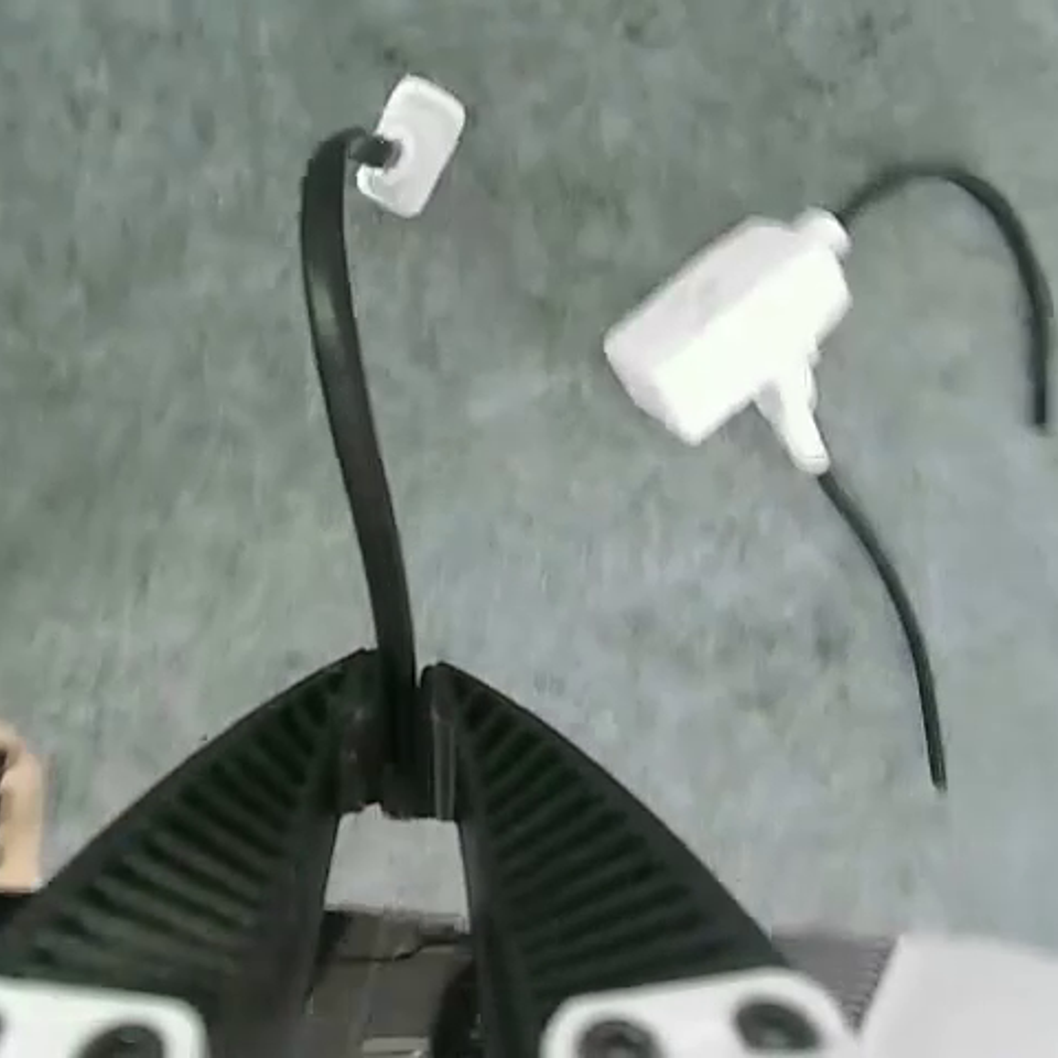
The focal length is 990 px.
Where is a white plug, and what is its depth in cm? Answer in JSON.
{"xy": [726, 340], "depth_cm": 21.9}
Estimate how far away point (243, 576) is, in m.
0.240
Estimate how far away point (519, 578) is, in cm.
26.0
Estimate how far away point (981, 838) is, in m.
0.343
